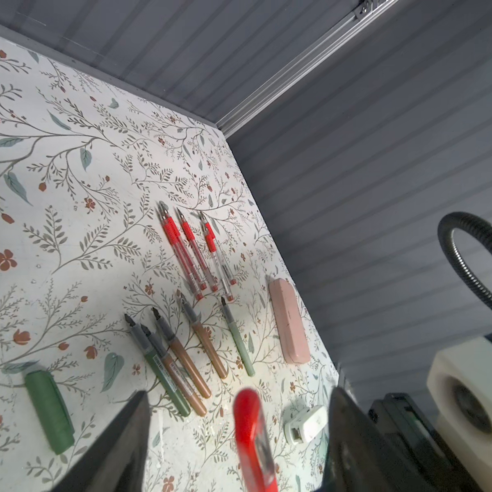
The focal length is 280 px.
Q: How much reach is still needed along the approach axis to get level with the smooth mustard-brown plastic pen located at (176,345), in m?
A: 0.175
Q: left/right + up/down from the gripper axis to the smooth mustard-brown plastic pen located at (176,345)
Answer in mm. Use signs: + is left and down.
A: (71, 154)
